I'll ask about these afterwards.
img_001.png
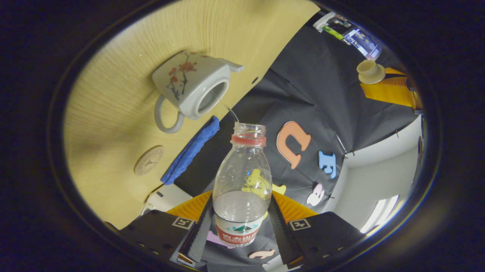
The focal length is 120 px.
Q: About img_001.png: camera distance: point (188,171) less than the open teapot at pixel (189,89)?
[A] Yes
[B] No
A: [B]
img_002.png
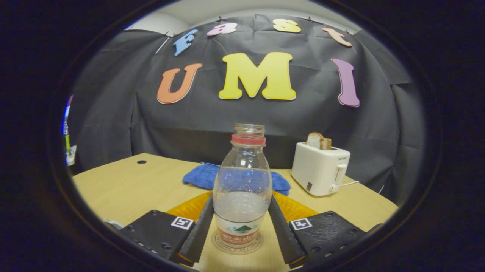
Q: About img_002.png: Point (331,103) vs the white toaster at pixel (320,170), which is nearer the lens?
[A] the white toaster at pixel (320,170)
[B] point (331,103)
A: [A]
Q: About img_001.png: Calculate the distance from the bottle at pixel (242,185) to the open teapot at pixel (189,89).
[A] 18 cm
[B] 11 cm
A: [B]
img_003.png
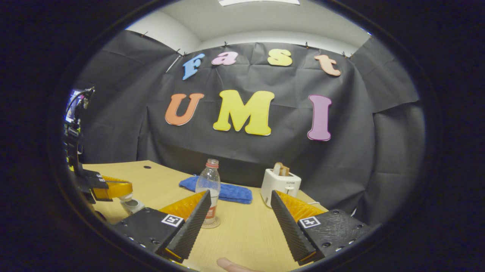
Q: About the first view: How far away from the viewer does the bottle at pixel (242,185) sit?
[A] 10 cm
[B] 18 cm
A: [A]
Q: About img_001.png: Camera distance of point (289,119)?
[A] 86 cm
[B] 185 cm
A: [A]
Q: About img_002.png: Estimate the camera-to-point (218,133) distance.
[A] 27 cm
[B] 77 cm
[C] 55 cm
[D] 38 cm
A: [C]
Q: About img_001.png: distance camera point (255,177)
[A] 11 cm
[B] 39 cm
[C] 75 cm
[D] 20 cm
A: [A]
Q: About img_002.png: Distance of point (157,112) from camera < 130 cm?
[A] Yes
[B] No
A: [A]
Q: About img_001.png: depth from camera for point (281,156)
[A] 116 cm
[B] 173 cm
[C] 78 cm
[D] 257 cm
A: [C]
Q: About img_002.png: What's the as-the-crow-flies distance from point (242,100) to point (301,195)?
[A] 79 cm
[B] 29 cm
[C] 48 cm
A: [C]
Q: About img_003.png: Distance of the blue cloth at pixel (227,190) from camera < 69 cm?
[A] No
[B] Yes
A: [B]
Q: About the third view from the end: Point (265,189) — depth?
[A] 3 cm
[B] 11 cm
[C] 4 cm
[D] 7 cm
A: [B]
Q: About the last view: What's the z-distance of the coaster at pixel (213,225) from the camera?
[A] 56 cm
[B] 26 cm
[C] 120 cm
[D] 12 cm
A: [B]
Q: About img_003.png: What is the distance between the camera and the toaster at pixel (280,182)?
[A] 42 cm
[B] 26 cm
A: [A]
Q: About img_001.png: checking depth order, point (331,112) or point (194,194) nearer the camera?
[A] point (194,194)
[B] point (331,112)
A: [A]
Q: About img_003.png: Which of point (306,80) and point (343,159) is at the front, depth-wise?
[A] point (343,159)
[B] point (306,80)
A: [A]
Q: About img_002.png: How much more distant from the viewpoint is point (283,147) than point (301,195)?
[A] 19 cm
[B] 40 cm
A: [A]
